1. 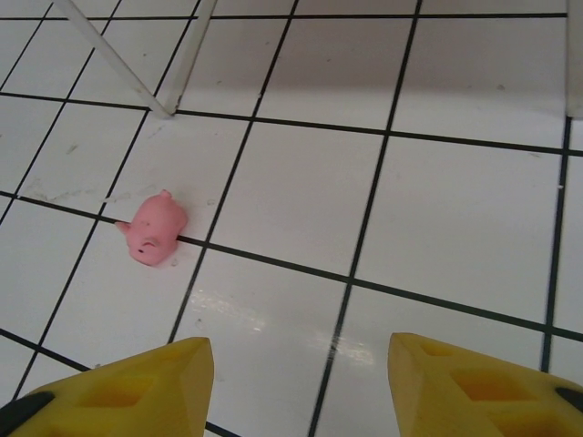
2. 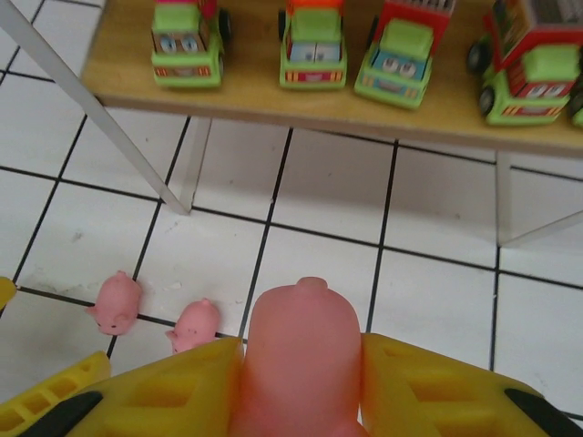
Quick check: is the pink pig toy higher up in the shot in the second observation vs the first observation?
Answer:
no
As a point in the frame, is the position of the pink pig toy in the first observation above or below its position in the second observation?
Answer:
above
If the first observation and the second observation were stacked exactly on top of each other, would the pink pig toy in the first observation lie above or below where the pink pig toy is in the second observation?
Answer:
above
